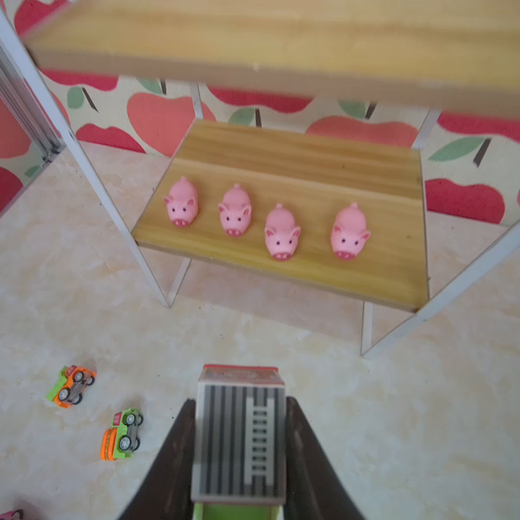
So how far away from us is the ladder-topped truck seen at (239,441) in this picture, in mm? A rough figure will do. 79 mm
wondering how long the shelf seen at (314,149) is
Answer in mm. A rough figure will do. 288 mm
